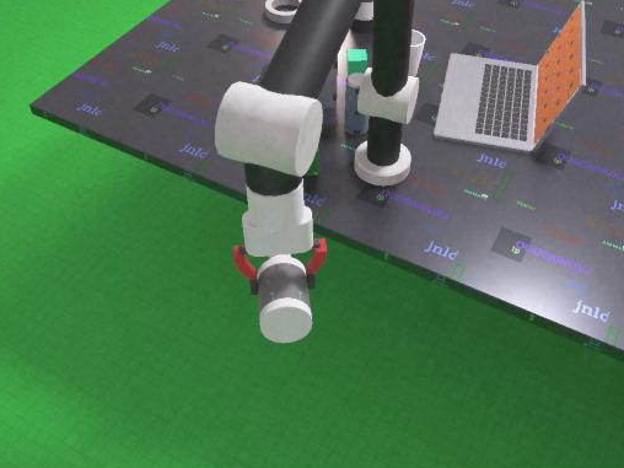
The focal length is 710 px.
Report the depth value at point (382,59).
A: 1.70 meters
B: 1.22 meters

B

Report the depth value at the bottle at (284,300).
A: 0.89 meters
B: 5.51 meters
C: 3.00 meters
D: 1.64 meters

A

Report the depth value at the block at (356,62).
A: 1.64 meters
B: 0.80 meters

A

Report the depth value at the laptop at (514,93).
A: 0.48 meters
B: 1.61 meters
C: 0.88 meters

B

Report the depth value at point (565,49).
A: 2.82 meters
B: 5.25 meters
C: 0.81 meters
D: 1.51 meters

D

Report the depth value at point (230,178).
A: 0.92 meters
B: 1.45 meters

B

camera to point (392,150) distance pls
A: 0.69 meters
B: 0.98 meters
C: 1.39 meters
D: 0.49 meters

C

